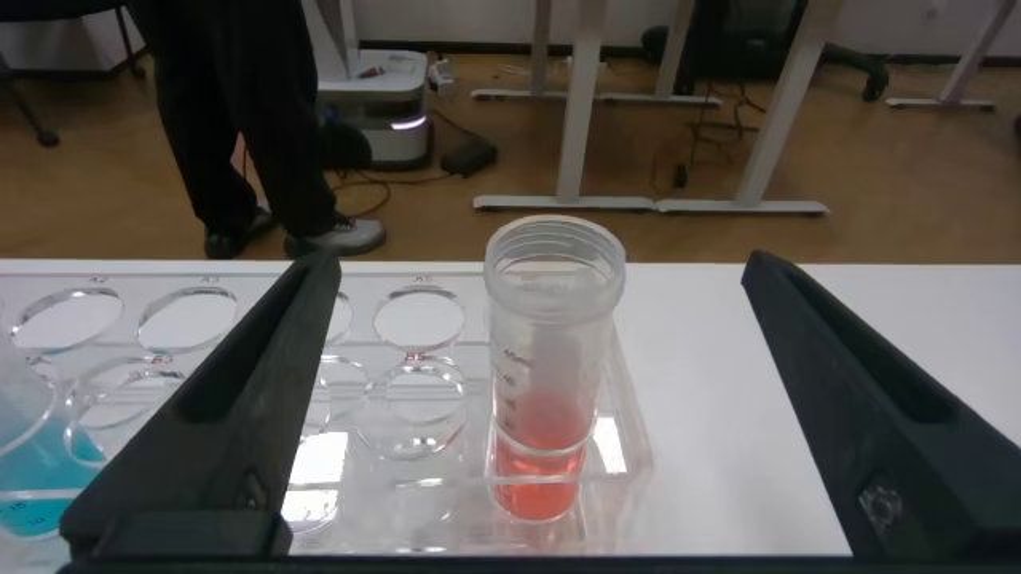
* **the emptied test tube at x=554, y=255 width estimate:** 2.5 cm
